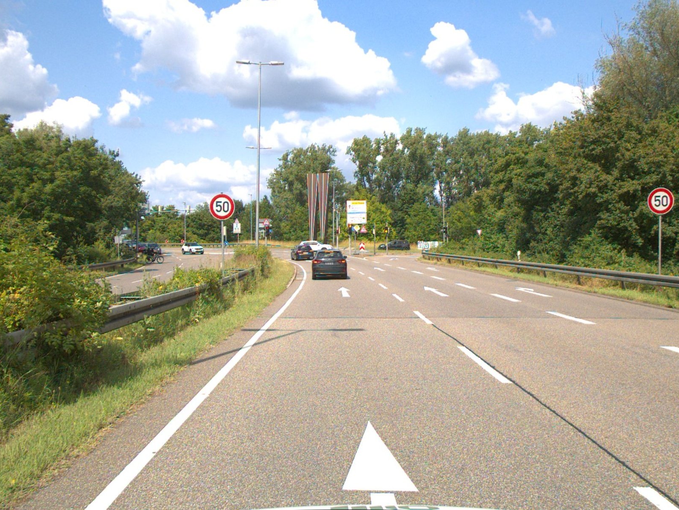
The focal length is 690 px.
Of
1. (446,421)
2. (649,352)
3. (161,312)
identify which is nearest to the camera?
(446,421)

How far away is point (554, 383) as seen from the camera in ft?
26.1

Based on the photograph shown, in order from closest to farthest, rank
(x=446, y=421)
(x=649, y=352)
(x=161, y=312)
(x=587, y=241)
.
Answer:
(x=446, y=421) < (x=649, y=352) < (x=161, y=312) < (x=587, y=241)

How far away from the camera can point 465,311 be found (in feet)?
55.5

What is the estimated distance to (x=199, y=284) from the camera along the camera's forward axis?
15299 mm

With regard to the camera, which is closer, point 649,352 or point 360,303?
point 649,352

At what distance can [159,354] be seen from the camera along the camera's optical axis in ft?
30.7

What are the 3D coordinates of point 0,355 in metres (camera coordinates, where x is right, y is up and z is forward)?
(-2.93, -0.83, 5.96)

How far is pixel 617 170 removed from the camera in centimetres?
3184

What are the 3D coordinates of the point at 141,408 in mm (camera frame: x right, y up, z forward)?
(-1896, -1400, 6616)

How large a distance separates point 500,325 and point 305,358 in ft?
18.1

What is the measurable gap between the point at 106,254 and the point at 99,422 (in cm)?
5258

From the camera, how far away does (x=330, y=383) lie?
7842 mm

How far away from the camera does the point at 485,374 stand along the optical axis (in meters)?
8.50

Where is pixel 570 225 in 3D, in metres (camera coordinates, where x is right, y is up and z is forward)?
(12.36, 1.53, 36.50)

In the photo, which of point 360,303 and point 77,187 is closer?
point 360,303

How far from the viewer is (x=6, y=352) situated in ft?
19.6

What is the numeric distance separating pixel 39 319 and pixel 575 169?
31332 mm

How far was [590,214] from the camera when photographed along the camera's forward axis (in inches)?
1342

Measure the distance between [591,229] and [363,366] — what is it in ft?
90.7

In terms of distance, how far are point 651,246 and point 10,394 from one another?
106 ft

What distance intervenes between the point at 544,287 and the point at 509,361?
17893 mm

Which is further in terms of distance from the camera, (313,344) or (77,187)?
(77,187)
